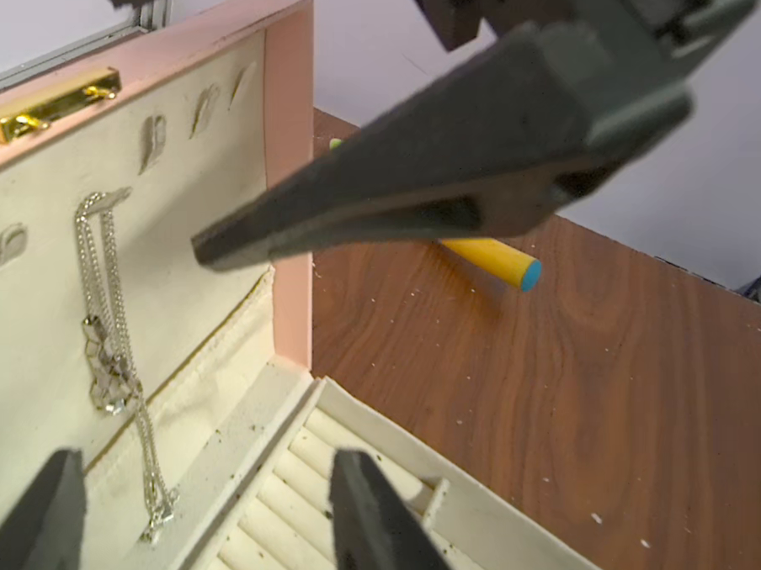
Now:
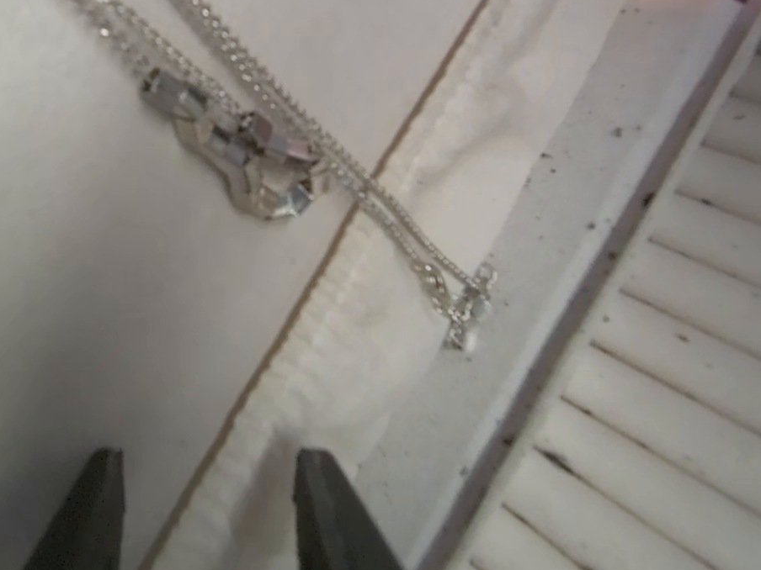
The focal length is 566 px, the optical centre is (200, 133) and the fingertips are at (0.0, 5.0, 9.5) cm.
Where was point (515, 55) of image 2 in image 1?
[219, 366]
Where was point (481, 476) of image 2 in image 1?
out of view
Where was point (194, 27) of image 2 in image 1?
[112, 302]
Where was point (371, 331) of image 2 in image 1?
[117, 501]
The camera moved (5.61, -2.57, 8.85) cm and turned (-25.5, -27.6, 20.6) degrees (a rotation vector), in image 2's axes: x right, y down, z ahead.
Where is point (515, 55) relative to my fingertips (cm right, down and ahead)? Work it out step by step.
In image 1: (219, 366)
Lens distortion: small, but non-square pixels can throw off triangulation
Estimated depth ≈ 13.6 cm
Right of the camera = (x - centre x) · depth / focal length = (515 - 200) · 13.6 / 566 = 7.6 cm
Down from the camera = (y - centre y) · depth / focal length = (55 - 133) · 13.6 / 566 = -1.9 cm
Offset = (right, down, depth) - fingertips = (7.6, -1.9, 13.6) - (0.0, 5.0, 9.5) = (7.6, -6.9, 4.1) cm
Would the fingertips close on that exact spot? no
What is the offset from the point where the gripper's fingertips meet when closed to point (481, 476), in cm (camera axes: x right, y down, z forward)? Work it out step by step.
In image 1: out of view, so can't triangulate
Estimated depth ≈ 12.7 cm
Right of the camera ≈ 6.3 cm
Down from the camera ≈ 7.2 cm
Offset = (right, down, depth) - fingertips = (6.3, 7.2, 12.7) - (0.0, 5.0, 9.5) = (6.3, 2.2, 3.2) cm
Would the fingertips close on that exact spot? no
